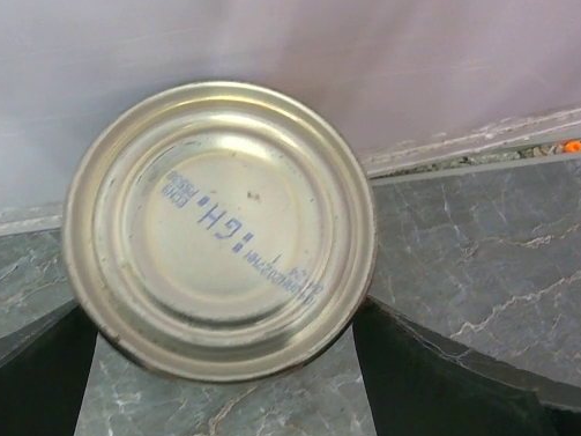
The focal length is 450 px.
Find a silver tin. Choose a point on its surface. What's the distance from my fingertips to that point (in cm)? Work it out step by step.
Where the fingertips would meet: pixel (222, 310), depth ≈ 14.9 cm
Silver tin: pixel (220, 231), depth ≈ 12.0 cm
Forward = object depth - fingertip depth = 12.0 - 14.9 = -2.9 cm
Right of the fingertips ≈ 0.0 cm
Down from the fingertips ≈ -2.4 cm
Distance = sqrt(forward^2 + right^2 + down^2) = sqrt((-2.9)^2 + 0.0^2 + (-2.4)^2) = 3.8 cm
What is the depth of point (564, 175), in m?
0.246
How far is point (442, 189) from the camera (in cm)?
24.1
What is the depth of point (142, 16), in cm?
11.5
